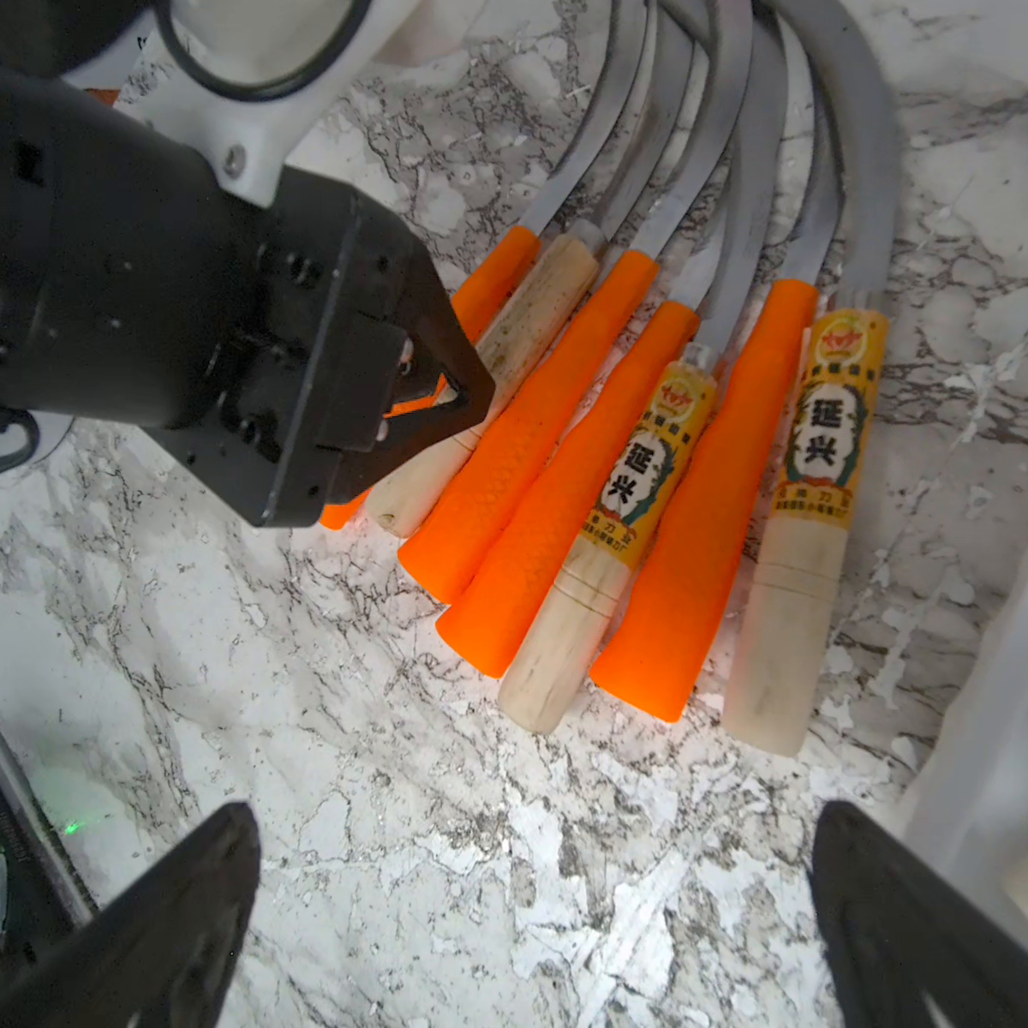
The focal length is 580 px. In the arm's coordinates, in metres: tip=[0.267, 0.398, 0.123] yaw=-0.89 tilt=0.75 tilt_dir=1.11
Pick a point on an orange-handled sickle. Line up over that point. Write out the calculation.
Orange-handled sickle: at (484, 626)
Going straight down, the gripper lands at: (641, 735)
Error right in the picture ≈ -0.052 m
Error up in the picture ≈ 0.034 m
Picture right, in the arm's axes = (cos(yaw), sin(yaw)) = (cos(-0.89), sin(-0.89)) = (0.629, -0.777)
Picture up, in the arm's axes = (-sin(yaw), cos(yaw)) = (0.777, 0.629)
Move = error right · picture right + error up · picture up = -0.052 · (0.629, -0.777) + 0.034 · (0.777, 0.629) = (-0.006, 0.062) m
New position = tip + move = (0.267, 0.398) + (-0.006, 0.062) = (0.261, 0.460) m
Length of the move = √((-0.006)² + 0.062²) = 0.062 m
Lined up already (within 0.02 m)? 0.062 ≥ 0.02, so no
